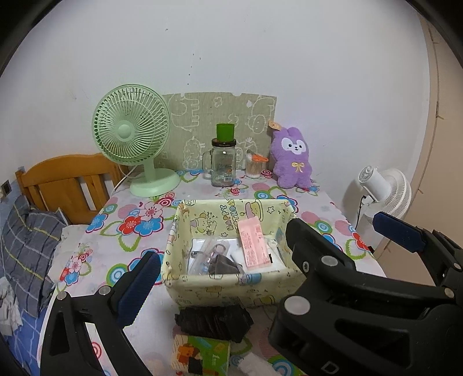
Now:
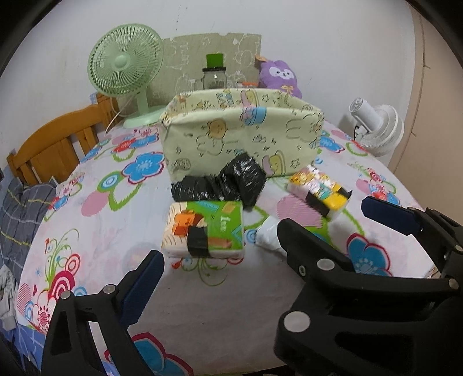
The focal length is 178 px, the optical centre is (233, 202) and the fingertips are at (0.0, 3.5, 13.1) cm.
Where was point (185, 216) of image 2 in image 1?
[186, 348]
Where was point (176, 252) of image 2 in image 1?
[180, 371]
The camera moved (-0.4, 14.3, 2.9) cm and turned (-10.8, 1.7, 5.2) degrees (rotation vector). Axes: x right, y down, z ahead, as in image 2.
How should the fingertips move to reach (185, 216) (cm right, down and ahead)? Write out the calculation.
Same point in image 1: (186, 348)
Lens distortion: too large to triangulate
Depth by eye ≈ 16.4 cm
Right of the camera = (x - centre x) * depth / focal length = (185 - 233) * 16.4 / 178 = -4.4 cm
Down from the camera = (y - centre y) * depth / focal length = (216 - 202) * 16.4 / 178 = 1.3 cm
From the fingertips = (right, down, depth) - fingertips = (-4.4, 1.3, 16.4) - (0.0, 3.5, 13.1) = (-4.4, -2.2, 3.3) cm
Between the fingers? no
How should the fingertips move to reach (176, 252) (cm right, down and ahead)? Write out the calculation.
Same point in image 1: (180, 371)
Lens distortion: too large to triangulate
Depth by eye ≈ 14.3 cm
Right of the camera ≈ -4.9 cm
Down from the camera ≈ 4.3 cm
From the fingertips = (right, down, depth) - fingertips = (-4.9, 4.3, 14.3) - (0.0, 3.5, 13.1) = (-4.9, 0.8, 1.2) cm
Between the fingers? maybe
